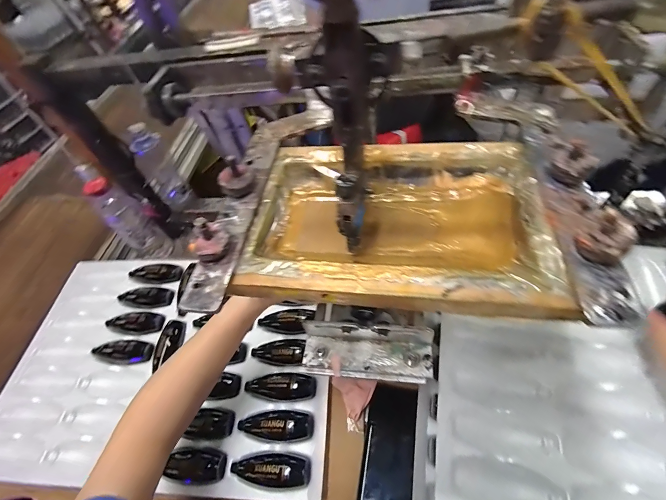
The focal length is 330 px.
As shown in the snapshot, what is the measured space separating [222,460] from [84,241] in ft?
2.61

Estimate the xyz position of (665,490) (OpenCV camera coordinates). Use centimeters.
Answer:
(33.4, 24.1, 33.2)

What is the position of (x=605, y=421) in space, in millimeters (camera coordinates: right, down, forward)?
(301, 190, 365)

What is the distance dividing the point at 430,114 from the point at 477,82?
0.72 meters

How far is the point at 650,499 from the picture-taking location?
1.075 ft

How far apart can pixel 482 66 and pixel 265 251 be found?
0.27m

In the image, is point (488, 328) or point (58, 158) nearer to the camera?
point (488, 328)

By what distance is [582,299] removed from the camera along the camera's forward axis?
20.0cm

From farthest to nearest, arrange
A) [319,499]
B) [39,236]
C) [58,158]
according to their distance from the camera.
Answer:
[58,158], [39,236], [319,499]

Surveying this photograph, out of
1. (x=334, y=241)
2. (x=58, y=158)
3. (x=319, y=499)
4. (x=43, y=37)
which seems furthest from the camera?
(x=43, y=37)

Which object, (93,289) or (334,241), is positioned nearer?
(334,241)

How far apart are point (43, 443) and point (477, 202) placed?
2.266 feet

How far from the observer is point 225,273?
0.25 m

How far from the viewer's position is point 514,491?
0.34 metres

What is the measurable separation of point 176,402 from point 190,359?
44 mm

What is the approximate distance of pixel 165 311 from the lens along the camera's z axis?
0.59 metres

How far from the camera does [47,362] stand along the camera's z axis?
0.57 metres

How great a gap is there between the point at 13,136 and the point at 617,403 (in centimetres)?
283.5

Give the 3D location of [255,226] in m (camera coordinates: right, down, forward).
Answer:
(-0.066, -0.020, 0.281)

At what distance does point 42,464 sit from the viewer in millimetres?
482

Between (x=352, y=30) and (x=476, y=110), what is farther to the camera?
(x=476, y=110)

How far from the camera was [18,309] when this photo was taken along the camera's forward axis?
2.672 feet

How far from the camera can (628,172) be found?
0.54 metres
